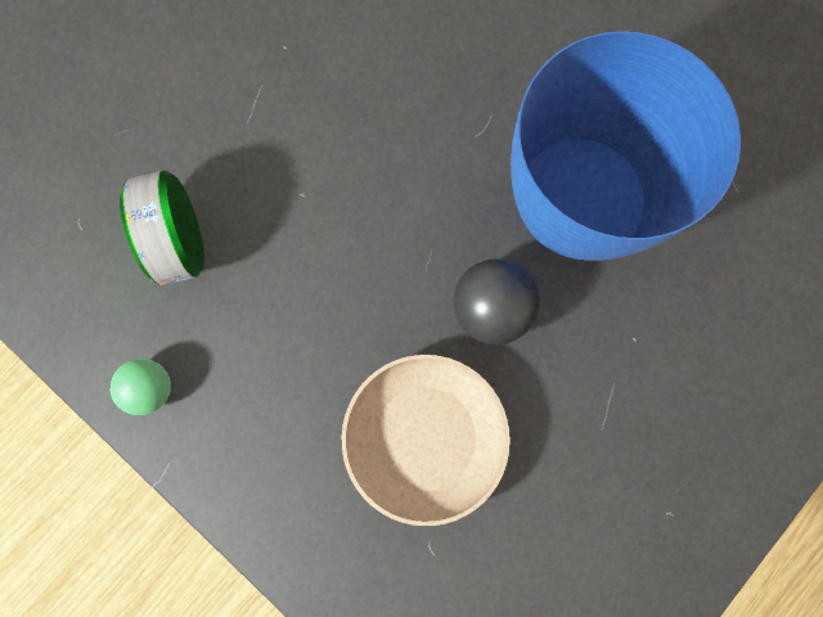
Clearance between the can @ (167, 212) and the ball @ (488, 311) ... 7.8 inches
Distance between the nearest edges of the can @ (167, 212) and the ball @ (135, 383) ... 2.3 inches
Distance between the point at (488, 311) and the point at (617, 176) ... 7.2 inches
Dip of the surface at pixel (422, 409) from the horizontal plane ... 0°
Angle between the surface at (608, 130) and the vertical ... 16°
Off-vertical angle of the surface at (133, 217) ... 85°
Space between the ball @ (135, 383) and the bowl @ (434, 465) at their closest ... 5.5 inches
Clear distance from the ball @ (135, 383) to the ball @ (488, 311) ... 9.0 inches
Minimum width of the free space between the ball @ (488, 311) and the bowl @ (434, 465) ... 0.9 inches
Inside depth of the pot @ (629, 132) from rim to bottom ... 5.0 inches
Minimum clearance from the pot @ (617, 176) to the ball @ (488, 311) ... 1.0 inches
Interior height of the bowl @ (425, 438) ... 1.1 inches
